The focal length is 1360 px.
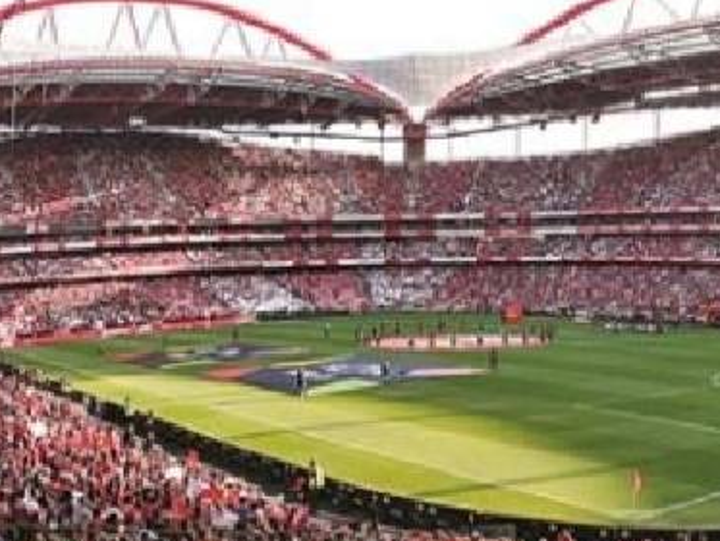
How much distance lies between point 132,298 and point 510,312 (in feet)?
66.0

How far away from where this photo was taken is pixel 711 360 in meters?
48.9

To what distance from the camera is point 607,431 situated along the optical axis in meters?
34.8

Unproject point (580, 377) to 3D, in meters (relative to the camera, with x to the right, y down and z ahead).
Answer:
(7.32, 3.58, 44.82)

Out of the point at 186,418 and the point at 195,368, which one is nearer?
the point at 186,418

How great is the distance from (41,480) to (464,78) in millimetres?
59024

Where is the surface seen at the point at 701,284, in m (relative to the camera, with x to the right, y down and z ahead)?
(18.11, 0.73, 70.65)

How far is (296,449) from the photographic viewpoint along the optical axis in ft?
110

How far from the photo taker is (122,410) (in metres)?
37.1

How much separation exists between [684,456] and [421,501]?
310 inches

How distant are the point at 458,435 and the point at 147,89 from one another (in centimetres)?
5153

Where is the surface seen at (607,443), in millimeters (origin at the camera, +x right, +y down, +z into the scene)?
(6093, 4283, 33086)

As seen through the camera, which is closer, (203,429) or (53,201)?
(203,429)

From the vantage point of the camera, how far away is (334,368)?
1936 inches

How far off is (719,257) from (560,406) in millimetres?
36570

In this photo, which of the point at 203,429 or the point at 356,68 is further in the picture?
the point at 356,68

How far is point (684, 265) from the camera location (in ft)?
240

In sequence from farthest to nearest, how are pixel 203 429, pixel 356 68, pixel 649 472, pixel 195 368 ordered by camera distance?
pixel 356 68 → pixel 195 368 → pixel 203 429 → pixel 649 472

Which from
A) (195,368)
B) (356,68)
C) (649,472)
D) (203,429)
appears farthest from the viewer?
(356,68)

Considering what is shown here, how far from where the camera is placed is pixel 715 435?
33.5m

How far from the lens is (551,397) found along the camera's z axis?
40.8m

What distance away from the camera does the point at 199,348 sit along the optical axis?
58.3 m

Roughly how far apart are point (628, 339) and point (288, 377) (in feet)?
56.1
